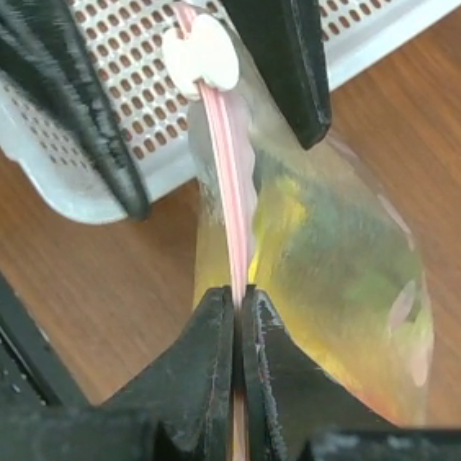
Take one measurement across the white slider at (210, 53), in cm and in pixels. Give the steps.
Actual size ≈ 1.5 cm
Opposite edges: (169, 70), (233, 45)
Apparent size = √((233 − 169)² + (70 − 45)²) = 69 px
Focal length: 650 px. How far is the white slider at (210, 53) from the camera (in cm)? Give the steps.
Depth = focal length × actual size / apparent size = 650 × 1.5 / 69 = 14.1 cm
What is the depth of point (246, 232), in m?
0.143
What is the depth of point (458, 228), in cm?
46.4
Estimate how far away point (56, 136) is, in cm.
40.0
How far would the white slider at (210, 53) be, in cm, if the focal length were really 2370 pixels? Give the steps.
Depth = focal length × actual size / apparent size = 2370 × 1.5 / 69 = 51.5 cm
